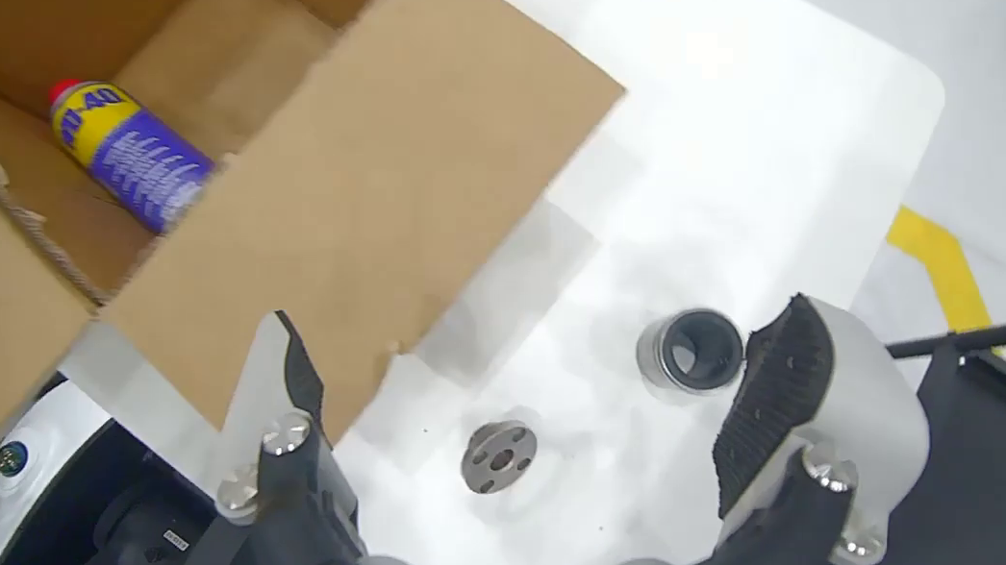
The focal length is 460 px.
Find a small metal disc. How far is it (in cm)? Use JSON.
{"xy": [502, 457], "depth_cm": 29.6}
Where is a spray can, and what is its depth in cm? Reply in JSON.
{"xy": [129, 153], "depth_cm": 30.9}
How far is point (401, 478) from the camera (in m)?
0.339
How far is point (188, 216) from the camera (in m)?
0.201
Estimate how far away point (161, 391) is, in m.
0.353
